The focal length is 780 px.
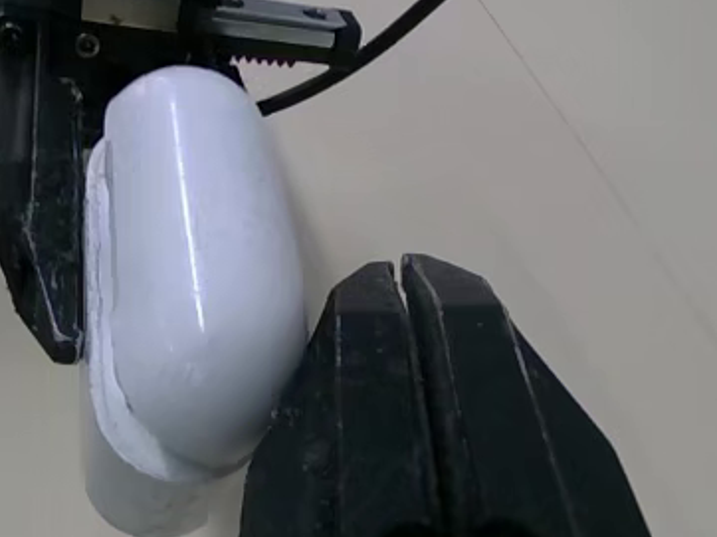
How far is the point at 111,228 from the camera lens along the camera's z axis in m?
0.088

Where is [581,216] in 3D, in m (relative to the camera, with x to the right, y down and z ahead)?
(0.104, -0.024, 0.364)

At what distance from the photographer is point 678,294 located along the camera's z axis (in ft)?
1.115

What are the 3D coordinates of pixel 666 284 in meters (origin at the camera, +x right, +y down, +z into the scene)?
(0.135, 0.007, 0.343)

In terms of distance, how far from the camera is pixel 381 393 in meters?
0.066

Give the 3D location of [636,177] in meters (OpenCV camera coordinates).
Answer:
(0.139, -0.046, 0.389)

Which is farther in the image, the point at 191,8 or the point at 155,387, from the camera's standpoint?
the point at 191,8

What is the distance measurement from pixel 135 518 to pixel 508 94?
371 mm

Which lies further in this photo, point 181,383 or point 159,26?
point 159,26

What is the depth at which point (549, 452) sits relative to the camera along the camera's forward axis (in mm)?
64

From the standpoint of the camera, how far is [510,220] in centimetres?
35.6

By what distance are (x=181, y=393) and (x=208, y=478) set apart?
1.1cm

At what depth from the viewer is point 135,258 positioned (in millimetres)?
81

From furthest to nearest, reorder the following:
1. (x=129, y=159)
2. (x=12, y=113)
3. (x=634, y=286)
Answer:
(x=634, y=286) > (x=12, y=113) > (x=129, y=159)

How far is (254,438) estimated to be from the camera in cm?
7.6

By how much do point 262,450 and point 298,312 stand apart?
2.0 cm

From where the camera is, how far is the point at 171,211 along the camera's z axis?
0.082 meters

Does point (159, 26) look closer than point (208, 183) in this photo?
No

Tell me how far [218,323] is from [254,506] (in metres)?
0.019

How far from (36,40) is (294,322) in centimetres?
9.5

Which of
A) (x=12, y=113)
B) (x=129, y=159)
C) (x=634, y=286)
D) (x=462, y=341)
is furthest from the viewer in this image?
(x=634, y=286)

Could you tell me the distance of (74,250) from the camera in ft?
0.320

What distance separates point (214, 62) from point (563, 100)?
305 mm
